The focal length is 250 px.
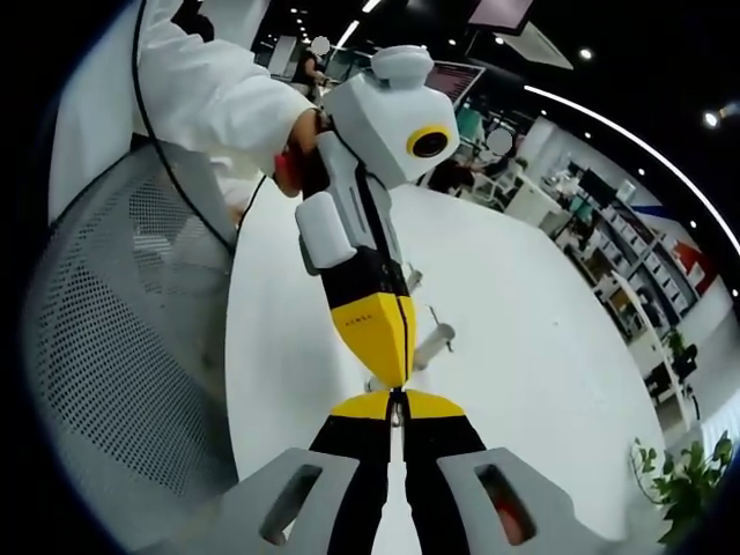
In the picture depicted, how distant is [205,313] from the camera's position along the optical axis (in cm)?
21.4

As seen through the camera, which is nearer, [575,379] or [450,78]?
[575,379]

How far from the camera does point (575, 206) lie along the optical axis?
110.79 inches

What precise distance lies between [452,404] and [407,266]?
299 millimetres

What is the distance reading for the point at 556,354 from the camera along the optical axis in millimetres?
375

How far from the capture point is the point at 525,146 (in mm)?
4400

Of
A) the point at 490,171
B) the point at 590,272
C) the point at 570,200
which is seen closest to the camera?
the point at 490,171

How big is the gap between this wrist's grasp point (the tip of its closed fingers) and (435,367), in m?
0.16

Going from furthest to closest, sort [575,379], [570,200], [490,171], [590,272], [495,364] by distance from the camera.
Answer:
[590,272], [570,200], [490,171], [575,379], [495,364]

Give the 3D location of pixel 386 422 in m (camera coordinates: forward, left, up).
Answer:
(0.079, -0.001, -0.050)

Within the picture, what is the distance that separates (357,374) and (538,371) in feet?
0.96

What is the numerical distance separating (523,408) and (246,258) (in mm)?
411

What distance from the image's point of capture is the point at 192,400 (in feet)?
0.49

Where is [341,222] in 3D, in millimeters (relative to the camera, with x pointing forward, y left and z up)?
(102, 18, 26)

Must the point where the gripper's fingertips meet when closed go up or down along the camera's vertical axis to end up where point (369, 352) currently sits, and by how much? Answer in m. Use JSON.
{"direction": "up", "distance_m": 0.031}

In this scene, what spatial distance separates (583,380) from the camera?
353mm

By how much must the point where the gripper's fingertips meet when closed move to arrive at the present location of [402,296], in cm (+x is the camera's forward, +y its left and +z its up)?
(1.7, -0.6, 5.5)

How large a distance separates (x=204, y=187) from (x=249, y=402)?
9.38 inches

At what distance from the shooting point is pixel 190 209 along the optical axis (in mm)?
200

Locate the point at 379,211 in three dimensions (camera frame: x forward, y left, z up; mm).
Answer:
(153, 3, 47)

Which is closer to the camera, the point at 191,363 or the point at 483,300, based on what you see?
the point at 191,363

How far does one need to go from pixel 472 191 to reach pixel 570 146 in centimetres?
409.9

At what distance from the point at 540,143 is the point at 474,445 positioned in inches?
250.46

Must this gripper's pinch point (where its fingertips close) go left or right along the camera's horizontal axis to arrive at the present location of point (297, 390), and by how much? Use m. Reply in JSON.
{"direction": "left", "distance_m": 0.082}

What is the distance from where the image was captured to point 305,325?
245mm

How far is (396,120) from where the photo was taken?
10.7 cm

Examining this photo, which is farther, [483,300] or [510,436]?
[483,300]
